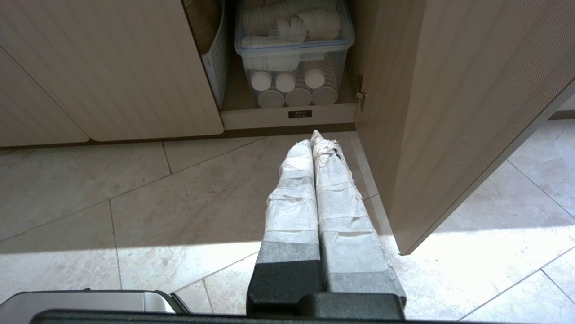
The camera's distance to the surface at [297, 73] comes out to 807 mm.
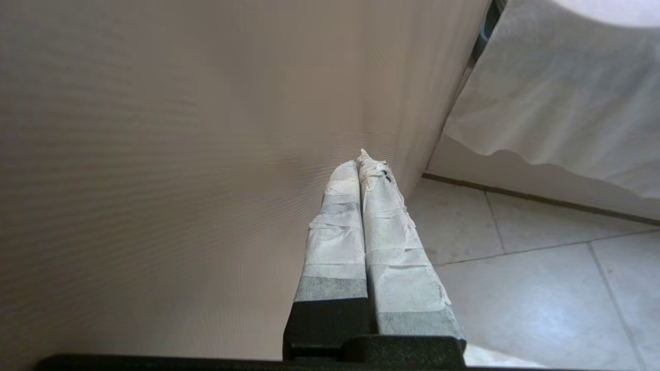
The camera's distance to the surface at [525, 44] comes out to 409 mm.
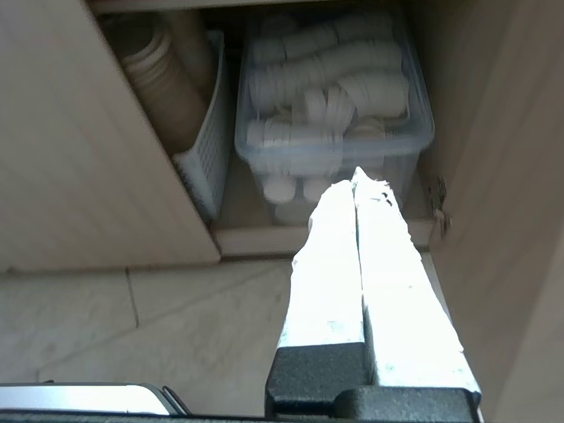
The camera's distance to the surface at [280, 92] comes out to 690 mm.
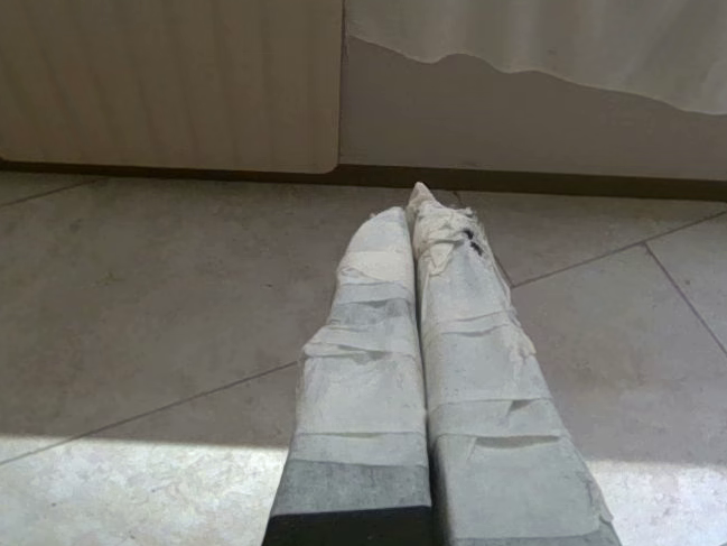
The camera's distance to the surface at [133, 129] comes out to 846 mm.
